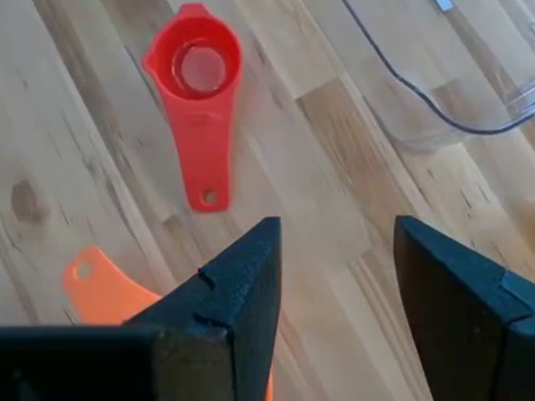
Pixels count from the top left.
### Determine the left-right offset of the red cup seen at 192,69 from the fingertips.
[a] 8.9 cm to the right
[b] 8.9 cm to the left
[b]

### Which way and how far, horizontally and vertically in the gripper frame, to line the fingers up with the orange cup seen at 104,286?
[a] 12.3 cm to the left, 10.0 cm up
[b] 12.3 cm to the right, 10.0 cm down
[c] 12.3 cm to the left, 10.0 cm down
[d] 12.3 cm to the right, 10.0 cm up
[c]

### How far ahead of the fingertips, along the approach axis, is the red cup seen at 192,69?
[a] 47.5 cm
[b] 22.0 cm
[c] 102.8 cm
[b]

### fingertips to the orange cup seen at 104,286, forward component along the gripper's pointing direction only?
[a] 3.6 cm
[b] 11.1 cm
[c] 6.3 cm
[b]

